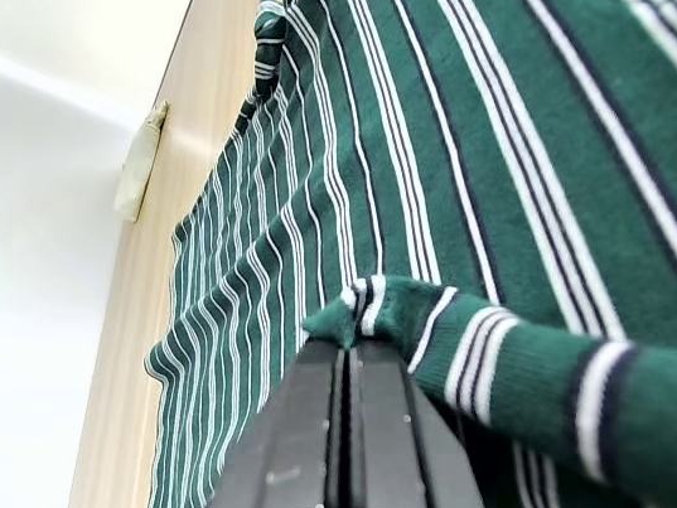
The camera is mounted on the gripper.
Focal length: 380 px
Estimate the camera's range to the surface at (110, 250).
31.5 inches
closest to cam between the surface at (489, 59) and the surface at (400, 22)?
the surface at (489, 59)
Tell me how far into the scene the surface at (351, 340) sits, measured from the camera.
3.1 inches
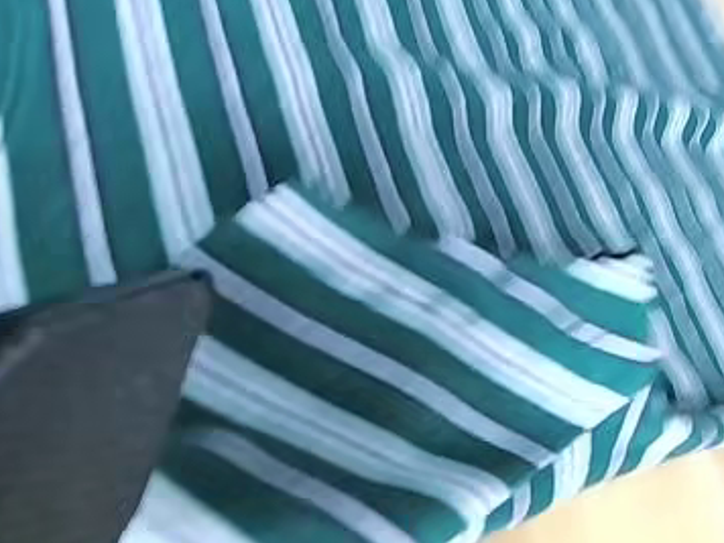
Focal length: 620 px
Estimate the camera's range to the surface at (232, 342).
6.2 inches
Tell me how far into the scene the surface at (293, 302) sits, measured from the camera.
6.5 inches
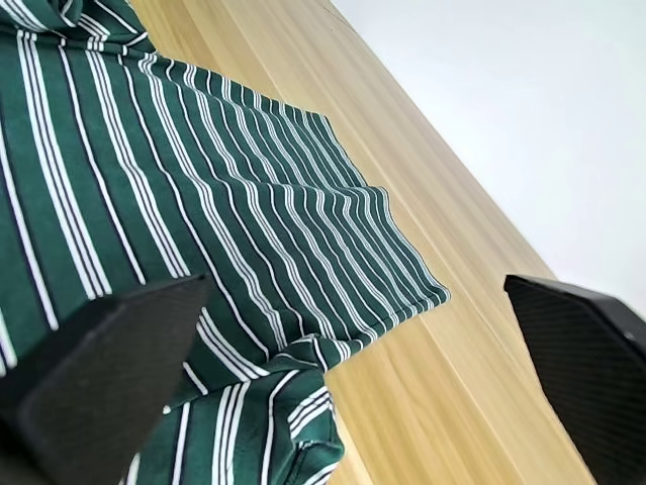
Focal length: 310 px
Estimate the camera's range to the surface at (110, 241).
6.7 inches
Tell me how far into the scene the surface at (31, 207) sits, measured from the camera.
6.2 inches
